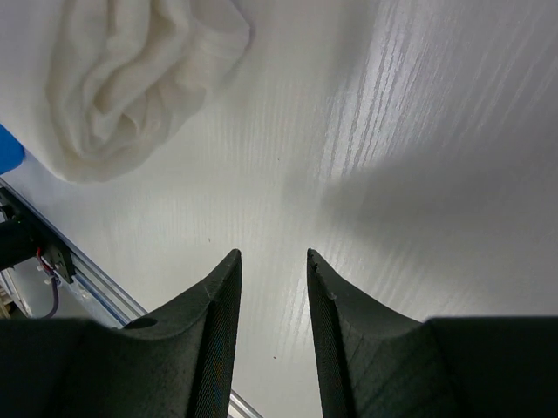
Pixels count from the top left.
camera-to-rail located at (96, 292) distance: 44.7 cm.
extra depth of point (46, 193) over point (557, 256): 30.4 cm.
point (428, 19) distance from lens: 10.8 cm.
